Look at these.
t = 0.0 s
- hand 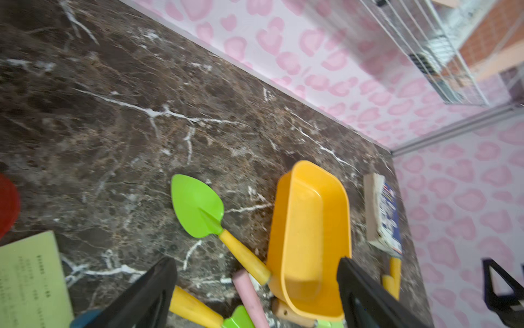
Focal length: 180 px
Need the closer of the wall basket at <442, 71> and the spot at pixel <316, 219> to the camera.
The wall basket at <442, 71>

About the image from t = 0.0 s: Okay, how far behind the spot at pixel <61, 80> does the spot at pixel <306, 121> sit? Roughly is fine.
Around 0.27 m

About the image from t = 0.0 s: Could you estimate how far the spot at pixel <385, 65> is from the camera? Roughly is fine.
Around 0.47 m

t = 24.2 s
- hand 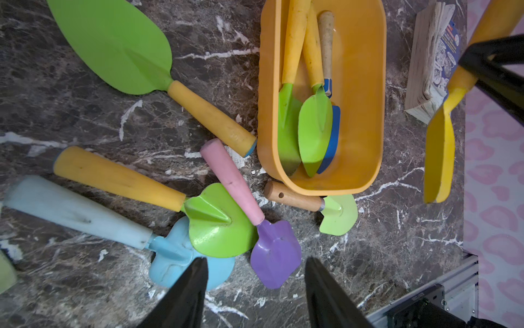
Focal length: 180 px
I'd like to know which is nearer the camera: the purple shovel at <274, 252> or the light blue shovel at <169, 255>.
The light blue shovel

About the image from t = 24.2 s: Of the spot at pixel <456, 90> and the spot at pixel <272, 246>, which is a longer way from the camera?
The spot at pixel <272, 246>

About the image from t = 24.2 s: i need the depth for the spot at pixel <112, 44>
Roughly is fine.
Around 0.17 m

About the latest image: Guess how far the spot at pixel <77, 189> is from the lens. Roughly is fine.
Around 0.17 m

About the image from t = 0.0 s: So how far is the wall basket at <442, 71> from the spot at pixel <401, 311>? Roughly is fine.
Around 0.39 m

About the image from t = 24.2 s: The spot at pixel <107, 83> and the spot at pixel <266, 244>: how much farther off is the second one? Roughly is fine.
Around 0.05 m

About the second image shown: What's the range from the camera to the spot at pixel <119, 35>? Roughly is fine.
Around 0.17 m

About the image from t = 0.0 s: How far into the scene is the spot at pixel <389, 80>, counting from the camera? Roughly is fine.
Around 0.50 m

